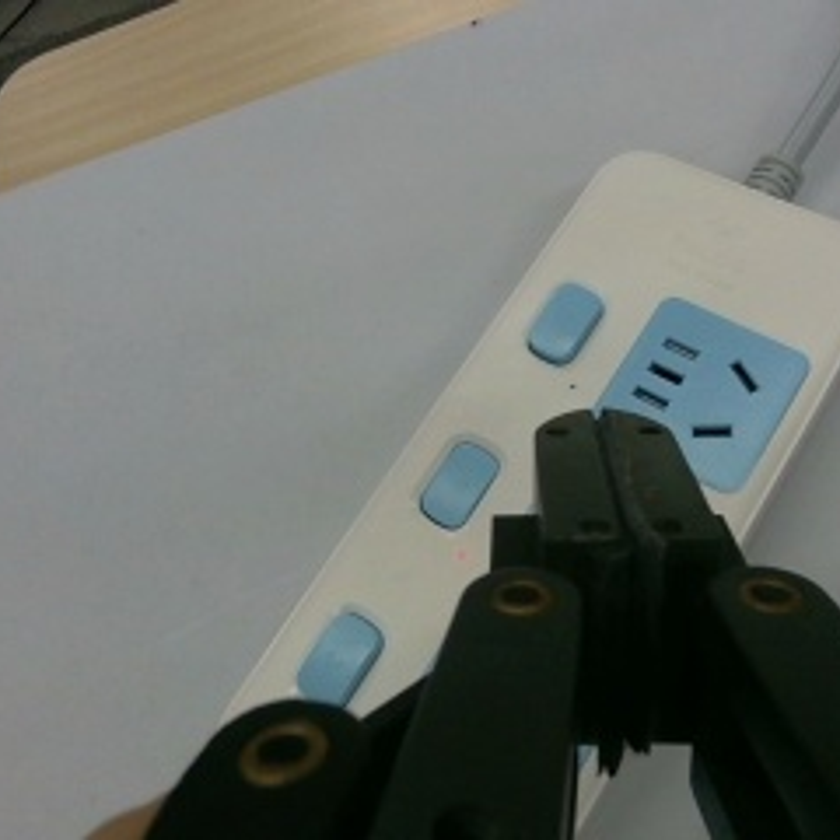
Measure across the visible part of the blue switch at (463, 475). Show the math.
True span ≈ 1.8 cm
Opposite edges: (435, 518), (484, 446)
Span in the image = sqrt((484 - 435)^2 + (518 - 446)^2) = 87 px
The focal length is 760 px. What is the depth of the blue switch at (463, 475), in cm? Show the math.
Distance from the camera = focal length * true span / span in the image = 760 * 1.8 / 87 = 15.7 cm
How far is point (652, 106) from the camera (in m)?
0.22
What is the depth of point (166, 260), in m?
0.23
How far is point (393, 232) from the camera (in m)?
0.22
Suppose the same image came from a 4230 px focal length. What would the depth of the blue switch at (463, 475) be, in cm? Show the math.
Distance from the camera = focal length * true span / span in the image = 4230 * 1.8 / 87 = 87.5 cm
